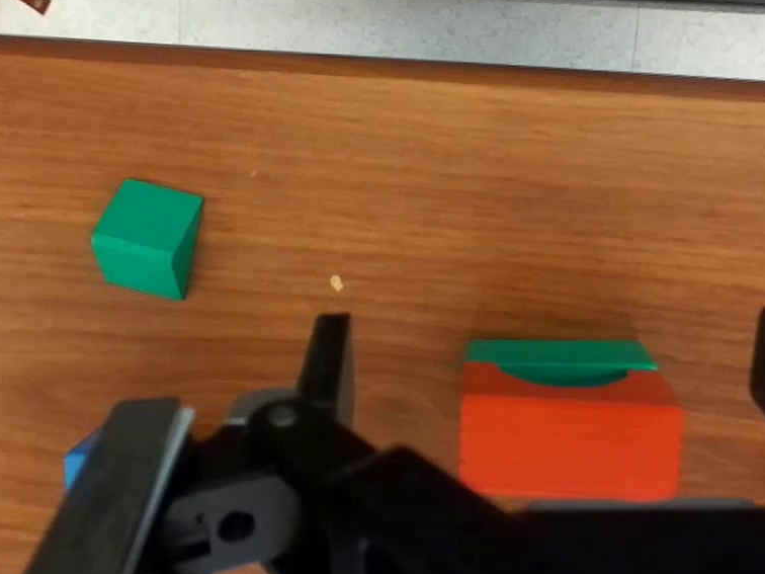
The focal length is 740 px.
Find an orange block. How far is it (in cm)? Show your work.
Pixel: (555, 442)
Edges: (459, 428), (681, 439)
Size in the image = sqrt((681 - 459)^2 + (439 - 428)^2) = 222 px
Actual size: about 6.3 cm
Depth = focal length * actual size / size in the image = 740 * 6.3 / 222 = 21.0 cm
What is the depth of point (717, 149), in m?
0.25
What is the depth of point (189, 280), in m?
0.28
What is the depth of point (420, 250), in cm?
26.8
